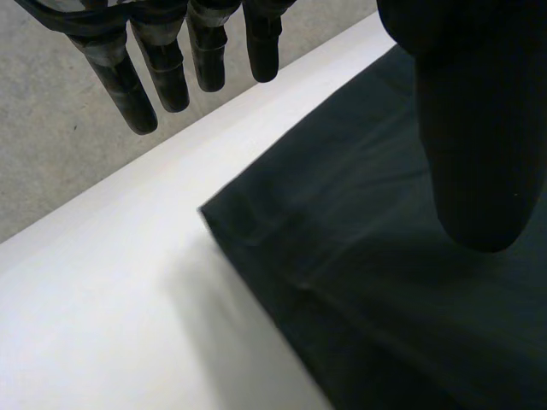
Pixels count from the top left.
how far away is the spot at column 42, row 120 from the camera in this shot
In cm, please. 55.1 cm.
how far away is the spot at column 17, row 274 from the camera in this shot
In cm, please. 44.4 cm.
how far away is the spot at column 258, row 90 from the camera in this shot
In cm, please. 67.8 cm.
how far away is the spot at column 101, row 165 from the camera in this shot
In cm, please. 61.6 cm.
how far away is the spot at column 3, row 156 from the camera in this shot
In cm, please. 53.9 cm.
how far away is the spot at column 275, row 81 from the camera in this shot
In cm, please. 68.9 cm.
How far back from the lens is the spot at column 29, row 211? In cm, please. 57.9 cm.
